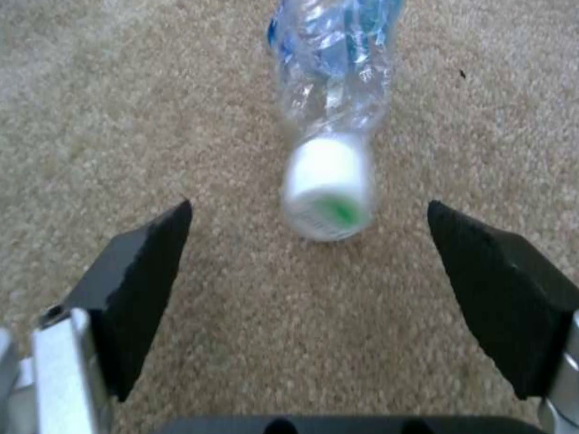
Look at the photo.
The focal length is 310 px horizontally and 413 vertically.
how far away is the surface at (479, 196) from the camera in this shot 14.3 centimeters
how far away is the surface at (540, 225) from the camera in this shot 13.8 centimeters
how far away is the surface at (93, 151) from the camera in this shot 14.3 centimeters
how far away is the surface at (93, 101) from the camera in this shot 15.7 centimeters
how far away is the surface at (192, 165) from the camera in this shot 14.2 centimeters
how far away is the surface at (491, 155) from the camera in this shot 15.4 centimeters
